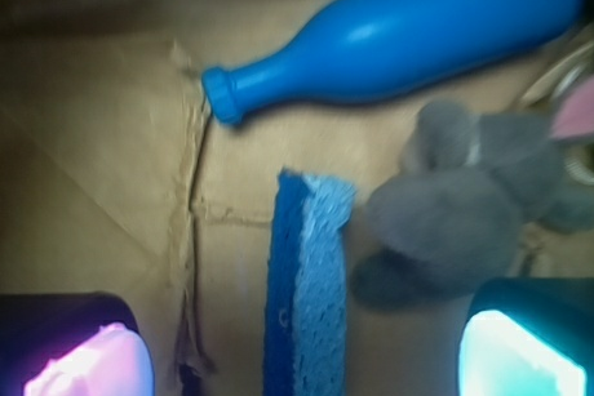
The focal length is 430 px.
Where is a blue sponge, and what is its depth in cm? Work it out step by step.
Position in the image: (305, 319)
Opposite edges: (267, 299), (346, 303)
Size in pixels = √((346 - 267)² + (303 - 299)²) = 79 px
Real size ≈ 2.0 cm
Depth = focal length × real size / size in pixels = 430 × 2.0 / 79 = 10.9 cm
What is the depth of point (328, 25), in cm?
11.8
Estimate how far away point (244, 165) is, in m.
0.137
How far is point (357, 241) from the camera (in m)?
0.131
